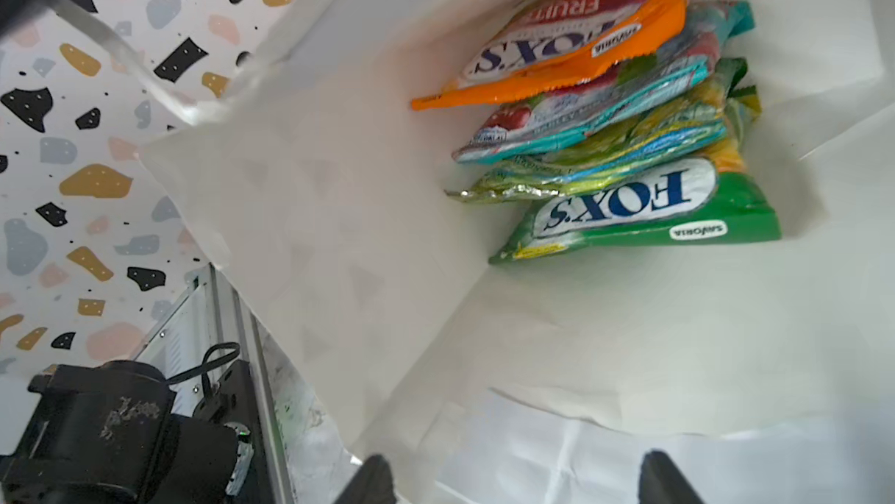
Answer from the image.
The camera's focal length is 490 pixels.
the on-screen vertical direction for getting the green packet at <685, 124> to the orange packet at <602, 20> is up
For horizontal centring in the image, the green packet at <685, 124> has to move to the left.
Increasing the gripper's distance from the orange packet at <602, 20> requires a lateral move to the left.
